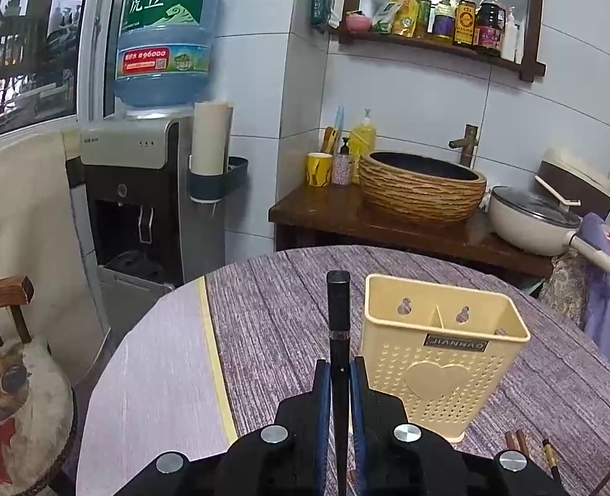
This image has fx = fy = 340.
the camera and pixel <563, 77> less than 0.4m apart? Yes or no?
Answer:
no
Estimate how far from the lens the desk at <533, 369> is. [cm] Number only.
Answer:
39.3
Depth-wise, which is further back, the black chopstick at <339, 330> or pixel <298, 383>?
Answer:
pixel <298, 383>
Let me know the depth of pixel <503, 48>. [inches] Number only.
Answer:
33.4
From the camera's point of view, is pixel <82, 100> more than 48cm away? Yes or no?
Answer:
yes
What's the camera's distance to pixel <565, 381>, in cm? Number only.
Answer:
36.2
